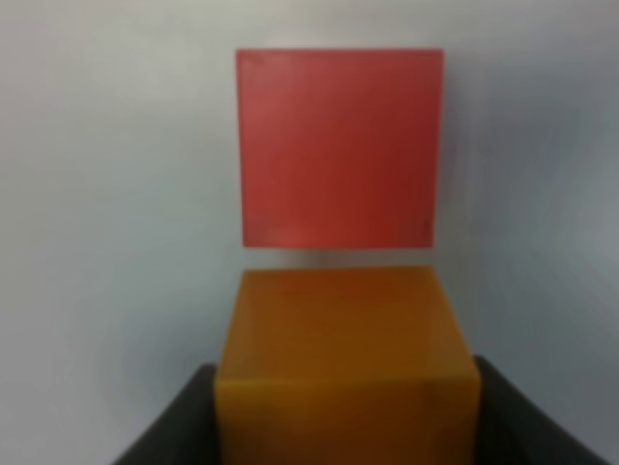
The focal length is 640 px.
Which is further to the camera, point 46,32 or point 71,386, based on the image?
point 71,386

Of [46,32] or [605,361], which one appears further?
[605,361]

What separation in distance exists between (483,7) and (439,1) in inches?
0.48

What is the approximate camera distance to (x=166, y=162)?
0.184 m

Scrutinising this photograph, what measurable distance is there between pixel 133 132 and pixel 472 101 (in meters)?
0.095

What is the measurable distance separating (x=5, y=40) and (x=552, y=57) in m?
0.147

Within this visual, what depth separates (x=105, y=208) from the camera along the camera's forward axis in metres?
0.186

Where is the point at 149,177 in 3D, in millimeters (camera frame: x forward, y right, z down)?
(185, -46, -16)

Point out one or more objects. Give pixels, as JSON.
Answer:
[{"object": "orange cube", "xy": [344, 356]}, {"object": "red cube", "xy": [338, 147]}]

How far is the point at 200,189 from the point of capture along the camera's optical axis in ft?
0.610

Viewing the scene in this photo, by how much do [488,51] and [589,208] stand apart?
0.180ft

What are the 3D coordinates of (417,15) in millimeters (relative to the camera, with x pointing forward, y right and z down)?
(173, 29, -59)

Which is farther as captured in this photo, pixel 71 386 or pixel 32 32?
pixel 71 386

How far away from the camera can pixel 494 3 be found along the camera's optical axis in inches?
6.81

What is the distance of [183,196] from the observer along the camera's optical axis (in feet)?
0.614

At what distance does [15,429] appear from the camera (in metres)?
0.204

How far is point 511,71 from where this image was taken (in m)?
0.177

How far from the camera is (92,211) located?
0.186 meters
